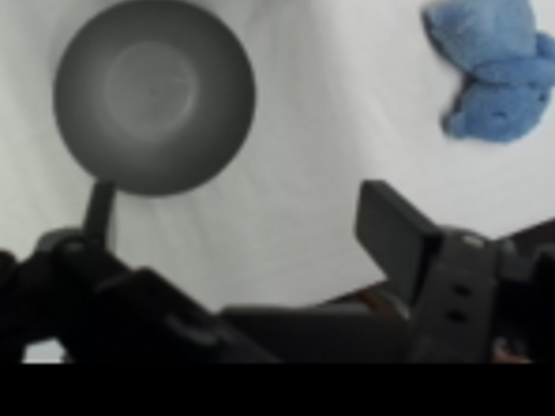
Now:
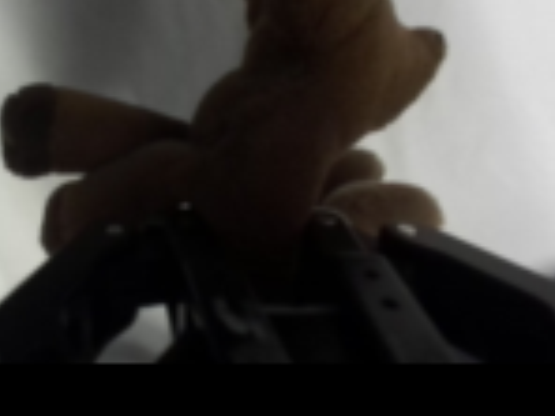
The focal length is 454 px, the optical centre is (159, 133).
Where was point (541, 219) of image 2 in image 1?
out of view
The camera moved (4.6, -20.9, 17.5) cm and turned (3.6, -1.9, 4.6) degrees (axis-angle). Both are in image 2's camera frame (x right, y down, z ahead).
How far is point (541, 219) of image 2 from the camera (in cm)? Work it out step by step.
Match in image 1: out of view, so can't triangulate
Estimated depth ≈ 25.6 cm
